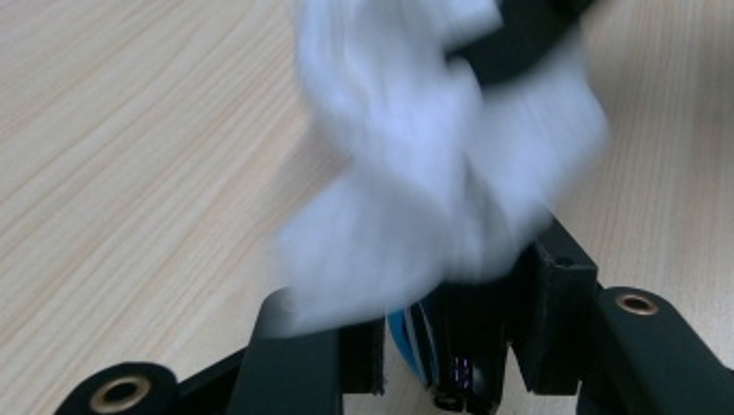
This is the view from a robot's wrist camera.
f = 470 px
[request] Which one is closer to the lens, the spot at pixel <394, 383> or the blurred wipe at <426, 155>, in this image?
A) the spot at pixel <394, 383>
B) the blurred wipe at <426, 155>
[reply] B
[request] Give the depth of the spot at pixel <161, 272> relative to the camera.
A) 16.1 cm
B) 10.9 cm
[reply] A
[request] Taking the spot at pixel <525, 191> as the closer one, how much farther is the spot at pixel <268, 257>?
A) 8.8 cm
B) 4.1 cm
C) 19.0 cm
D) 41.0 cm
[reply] A
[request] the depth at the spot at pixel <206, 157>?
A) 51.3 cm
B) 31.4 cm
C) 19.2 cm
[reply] C
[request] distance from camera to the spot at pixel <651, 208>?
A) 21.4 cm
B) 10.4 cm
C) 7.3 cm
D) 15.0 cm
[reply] D
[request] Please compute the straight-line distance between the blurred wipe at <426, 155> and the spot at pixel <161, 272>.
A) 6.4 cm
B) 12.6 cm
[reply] B
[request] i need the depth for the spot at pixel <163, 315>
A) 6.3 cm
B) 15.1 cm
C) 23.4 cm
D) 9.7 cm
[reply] B
